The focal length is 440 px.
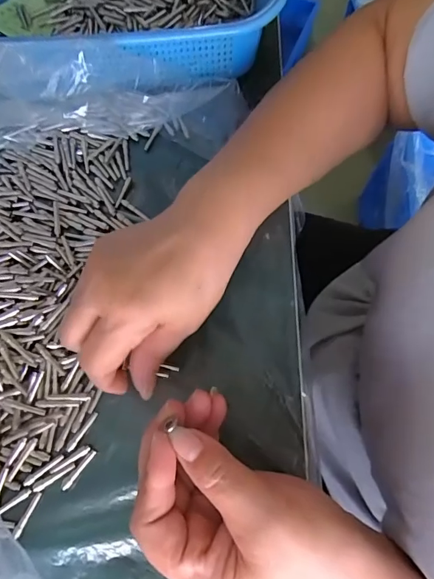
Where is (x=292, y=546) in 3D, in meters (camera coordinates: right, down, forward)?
(0.033, 0.116, 0.210)

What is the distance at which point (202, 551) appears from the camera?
212mm

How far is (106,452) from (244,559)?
118mm

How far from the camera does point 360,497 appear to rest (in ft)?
1.300

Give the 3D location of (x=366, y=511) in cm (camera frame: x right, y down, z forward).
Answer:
(12.2, 18.3, 38.8)

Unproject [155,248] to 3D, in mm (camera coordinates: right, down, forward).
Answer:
(-36, -24, 251)

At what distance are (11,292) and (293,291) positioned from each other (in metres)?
0.202

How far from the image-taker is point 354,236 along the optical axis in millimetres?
586

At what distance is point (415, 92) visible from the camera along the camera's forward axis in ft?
0.935

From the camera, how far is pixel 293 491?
0.227 metres

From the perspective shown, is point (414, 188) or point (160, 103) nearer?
point (160, 103)

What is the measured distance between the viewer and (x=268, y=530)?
208 mm

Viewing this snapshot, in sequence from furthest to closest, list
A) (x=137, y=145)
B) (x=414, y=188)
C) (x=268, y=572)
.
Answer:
(x=414, y=188)
(x=137, y=145)
(x=268, y=572)

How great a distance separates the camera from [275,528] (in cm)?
20.7

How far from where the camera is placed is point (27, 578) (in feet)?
0.861

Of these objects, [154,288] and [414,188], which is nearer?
[154,288]

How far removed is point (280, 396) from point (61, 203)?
0.222 metres

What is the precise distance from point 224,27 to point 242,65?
6.1cm

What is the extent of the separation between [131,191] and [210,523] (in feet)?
0.797

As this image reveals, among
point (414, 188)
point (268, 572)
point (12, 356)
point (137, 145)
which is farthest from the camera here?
point (414, 188)

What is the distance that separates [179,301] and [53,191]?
6.69 inches

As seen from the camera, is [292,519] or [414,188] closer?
[292,519]

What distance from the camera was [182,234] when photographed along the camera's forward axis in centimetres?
25.3
